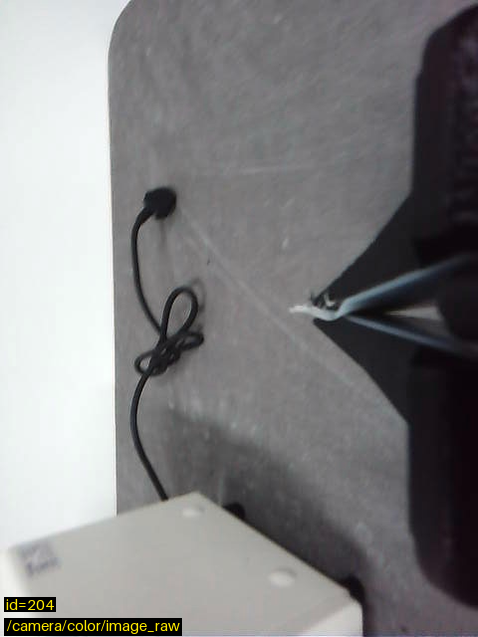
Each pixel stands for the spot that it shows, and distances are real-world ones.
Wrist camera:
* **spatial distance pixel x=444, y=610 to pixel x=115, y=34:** 785 millimeters
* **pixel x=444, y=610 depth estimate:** 264 millimeters
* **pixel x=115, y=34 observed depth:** 678 millimeters
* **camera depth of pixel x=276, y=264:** 382 millimeters
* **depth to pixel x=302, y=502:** 362 millimeters
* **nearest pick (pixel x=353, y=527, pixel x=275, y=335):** Pixel x=353, y=527
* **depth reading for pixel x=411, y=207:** 78 millimeters
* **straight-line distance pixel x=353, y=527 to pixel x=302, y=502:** 52 millimeters
